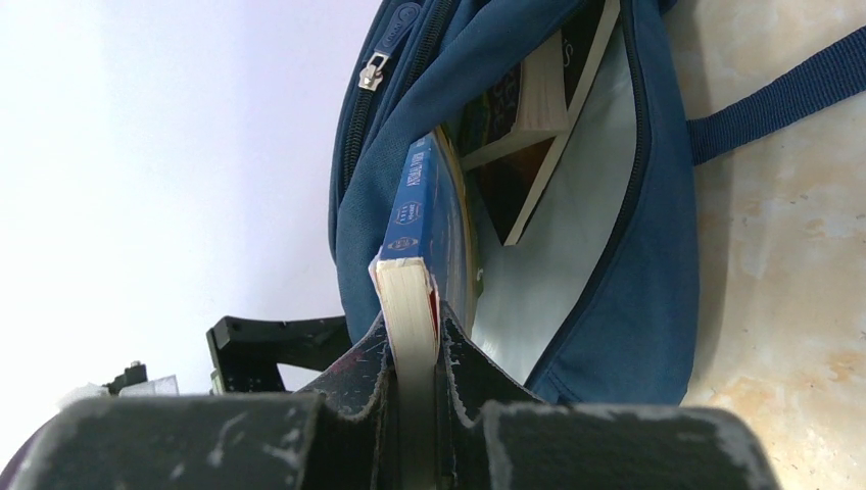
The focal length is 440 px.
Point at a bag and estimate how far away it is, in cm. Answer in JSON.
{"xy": [618, 356], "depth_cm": 23.7}
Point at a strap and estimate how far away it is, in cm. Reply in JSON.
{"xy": [828, 79], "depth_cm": 18.1}
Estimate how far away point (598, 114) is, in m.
0.255
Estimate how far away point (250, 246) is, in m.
0.698
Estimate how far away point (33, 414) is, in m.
0.629
